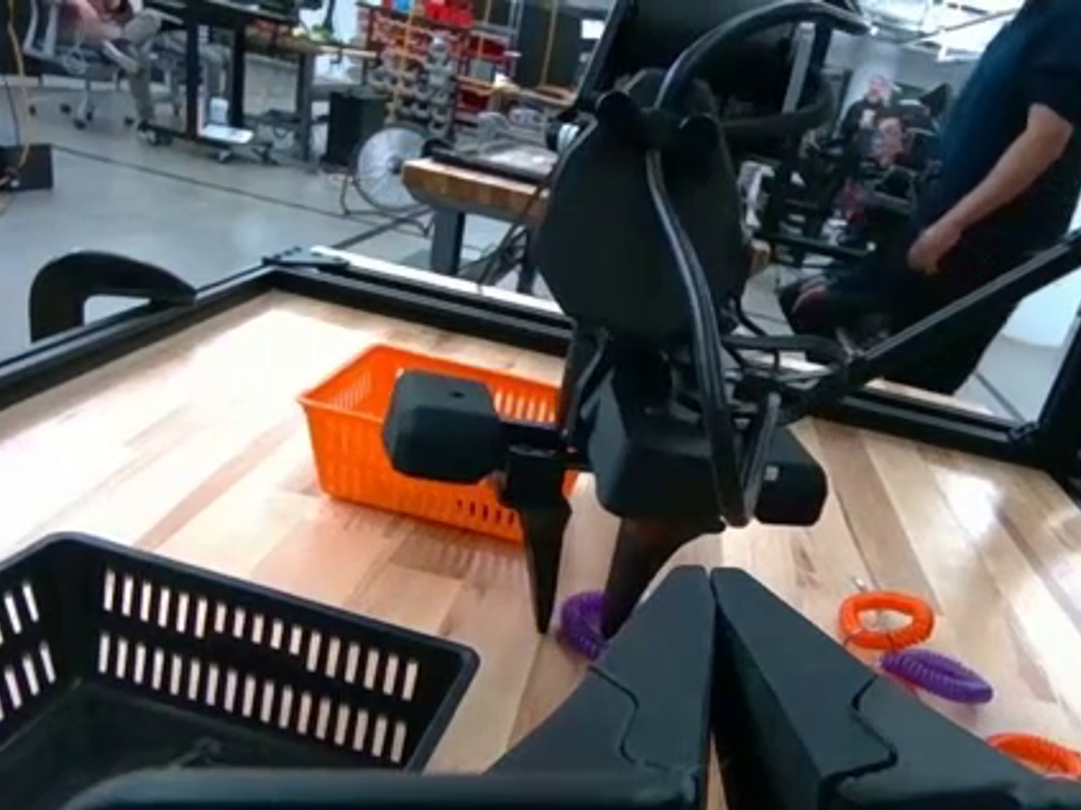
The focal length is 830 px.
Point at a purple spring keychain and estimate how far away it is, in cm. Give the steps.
Position in the image: (921, 665)
Edge pixels: (885, 656), (991, 692)
Apparent span = √((991 - 885)² + (692 - 656)²) = 112 px
Actual span ≈ 5.1 cm
Distance from the camera = focal length · actual span / apparent span = 830 · 5.1 / 112 = 37.8 cm
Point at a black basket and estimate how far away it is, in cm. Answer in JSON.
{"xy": [108, 663], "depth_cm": 29.3}
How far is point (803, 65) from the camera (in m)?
0.30
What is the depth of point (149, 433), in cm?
47.1
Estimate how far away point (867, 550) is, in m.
0.54
